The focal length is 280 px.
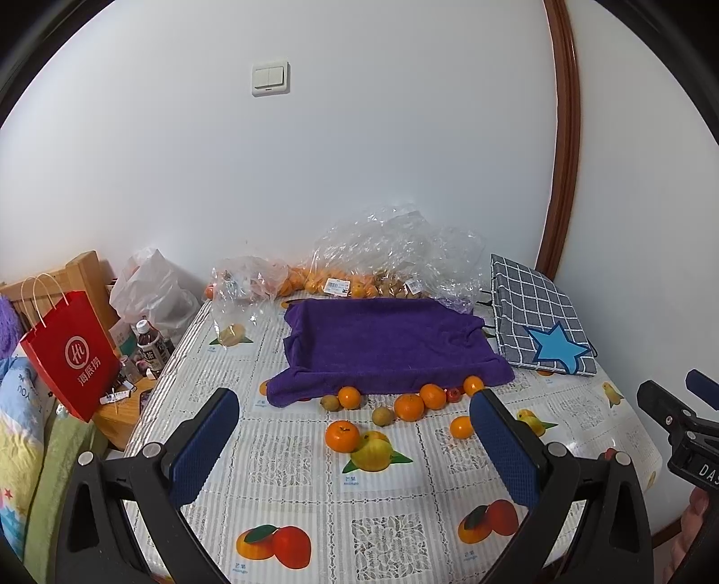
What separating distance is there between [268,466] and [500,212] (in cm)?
79.1

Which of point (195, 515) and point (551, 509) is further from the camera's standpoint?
point (195, 515)

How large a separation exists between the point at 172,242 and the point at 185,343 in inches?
14.36

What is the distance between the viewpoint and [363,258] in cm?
65.0

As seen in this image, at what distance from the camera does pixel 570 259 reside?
0.63 metres

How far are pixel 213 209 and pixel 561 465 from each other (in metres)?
0.77

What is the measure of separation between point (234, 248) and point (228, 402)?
2.216 ft

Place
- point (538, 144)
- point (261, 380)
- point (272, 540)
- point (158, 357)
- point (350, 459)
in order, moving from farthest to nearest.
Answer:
point (538, 144), point (158, 357), point (261, 380), point (350, 459), point (272, 540)

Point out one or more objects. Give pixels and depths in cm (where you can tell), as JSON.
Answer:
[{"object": "small red fruit", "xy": [453, 394], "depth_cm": 38.9}, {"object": "red paper bag", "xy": [72, 355]}, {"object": "blue star", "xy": [558, 348], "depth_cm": 45.2}, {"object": "table", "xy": [405, 530], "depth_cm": 22.7}, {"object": "purple towel", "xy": [382, 342], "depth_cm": 50.0}]

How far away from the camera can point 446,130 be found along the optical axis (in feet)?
1.80

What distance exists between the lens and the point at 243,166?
0.57 metres

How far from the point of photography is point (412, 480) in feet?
0.93

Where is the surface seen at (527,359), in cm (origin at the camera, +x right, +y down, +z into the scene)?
(31.7, 8.8, 43.1)

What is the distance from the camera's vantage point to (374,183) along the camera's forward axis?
2.033 feet

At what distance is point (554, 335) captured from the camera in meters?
0.48

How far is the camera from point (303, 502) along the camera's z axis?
0.26 meters

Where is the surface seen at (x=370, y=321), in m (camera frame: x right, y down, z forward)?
(0.030, 0.021, 0.554)

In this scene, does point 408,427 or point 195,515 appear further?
point 408,427
